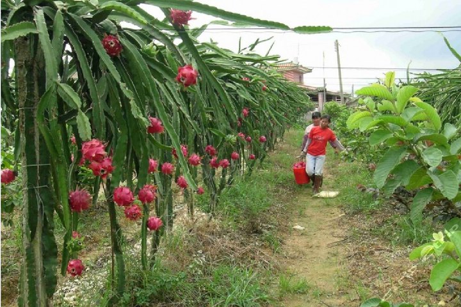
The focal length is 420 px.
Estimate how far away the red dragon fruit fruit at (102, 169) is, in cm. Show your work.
Endpoints: (88, 167), (111, 160)
Actual span: about 9.4 cm
Span in pixels = sqrt((111 - 88)^2 + (167 - 160)^2) = 24 px
Distance = focal length * actual span / span in pixels = 420 * 9.4 / 24 = 164.5 cm
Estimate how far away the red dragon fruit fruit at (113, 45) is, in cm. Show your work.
Endpoints: (112, 34), (112, 56)
Actual span: about 9.5 cm
Span in pixels = 56 - 34 = 22 px
Distance = focal length * actual span / span in pixels = 420 * 9.5 / 22 = 181.4 cm
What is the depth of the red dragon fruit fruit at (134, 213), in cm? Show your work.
Endpoints: (124, 212), (141, 212)
Actual span: about 7.9 cm
Span in pixels = 141 - 124 = 17 px
Distance = focal length * actual span / span in pixels = 420 * 7.9 / 17 = 195.2 cm
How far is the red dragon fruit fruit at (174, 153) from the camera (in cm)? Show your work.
Endpoints: (171, 151), (188, 151)
Actual span: about 11.1 cm
Span in pixels = 188 - 171 = 17 px
Distance = focal length * actual span / span in pixels = 420 * 11.1 / 17 = 274.2 cm
